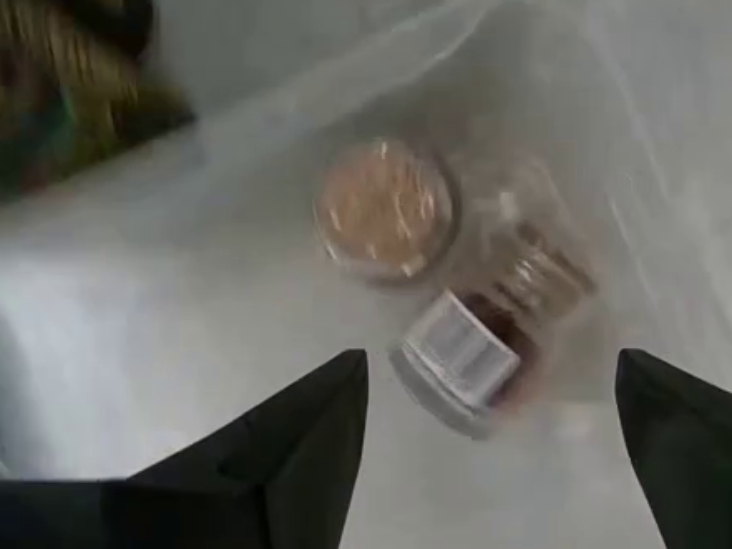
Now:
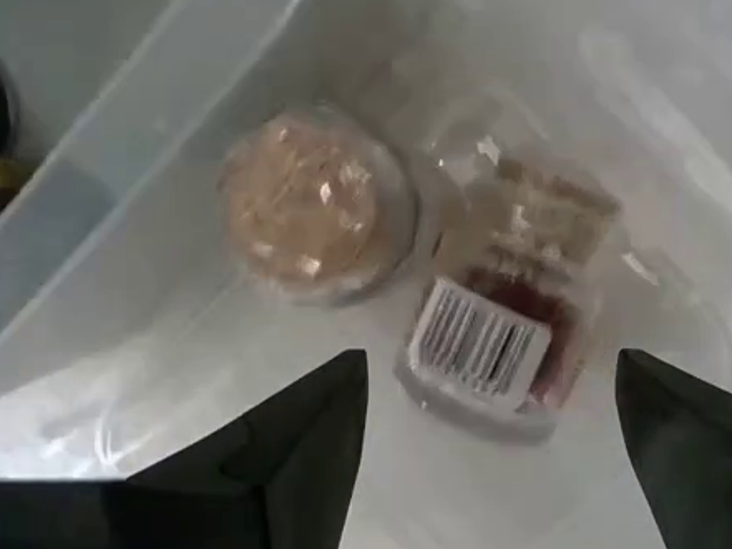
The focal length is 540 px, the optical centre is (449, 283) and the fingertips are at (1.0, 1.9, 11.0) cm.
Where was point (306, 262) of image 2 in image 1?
[368, 246]
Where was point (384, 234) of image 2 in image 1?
[429, 247]
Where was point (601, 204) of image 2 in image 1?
[584, 281]
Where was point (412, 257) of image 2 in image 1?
[436, 270]
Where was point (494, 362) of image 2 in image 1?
[469, 366]
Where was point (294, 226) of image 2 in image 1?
[367, 217]
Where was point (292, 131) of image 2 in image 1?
[391, 151]
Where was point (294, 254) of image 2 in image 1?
[361, 237]
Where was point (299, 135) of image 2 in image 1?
[396, 155]
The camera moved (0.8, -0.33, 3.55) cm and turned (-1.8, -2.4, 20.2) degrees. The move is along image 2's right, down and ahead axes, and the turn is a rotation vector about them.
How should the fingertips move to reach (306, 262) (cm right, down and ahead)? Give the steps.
In image 1: (368, 246)
Lens distortion: small
Without the rotation = (368, 246) rotated by (1.8, 2.4, -20.2) degrees = (380, 256)
Shift in x = 380 - 306 = 74 px
Pixels from centre = 380 - 449 = -69 px
Depth = (focal length · move right - pixels from centre · move ahead) / shift = (540 · 0.8 - (-69) · 3.55) / 74 = (432 - (-244.95)) / 74 = 676.95 / 74 = 9.1 cm
Right of the camera = (x - centre x) · depth / focal length = (306 - 449) · 9.1 / 540 = -2.4 cm
Down from the camera = (y - centre y) · depth / focal length = (262 - 283) · 9.1 / 540 = -0.4 cm
Offset = (right, down, depth) - fingertips = (-2.4, -0.4, 9.1) - (1.0, 1.9, 11.0) = (-3.4, -2.3, -1.9) cm
If I closed now, would that point be between the fingertips? no
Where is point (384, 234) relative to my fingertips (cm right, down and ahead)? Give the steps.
In image 1: (429, 247)
Lens distortion: small
Without the rotation = (429, 247) rotated by (1.8, 2.4, -20.2) degrees = (437, 236)
Shift in x = 437 - 384 = 53 px
Pixels from centre = 437 - 449 = -12 px
Depth = (focal length · move right - pixels from centre · move ahead) / shift = (540 · 0.8 - (-12) · 3.55) / 53 = (432 - (-42.6)) / 53 = 474.6 / 53 = 9.0 cm
Right of the camera = (x - centre x) · depth / focal length = (384 - 449) · 9.0 / 540 = -1.1 cm
Down from the camera = (y - centre y) · depth / focal length = (234 - 283) · 9.0 / 540 = -0.8 cm
Offset = (right, down, depth) - fingertips = (-1.1, -0.8, 9.0) - (1.0, 1.9, 11.0) = (-2.1, -2.7, -2.0) cm
If I closed now, would that point be between the fingertips? no
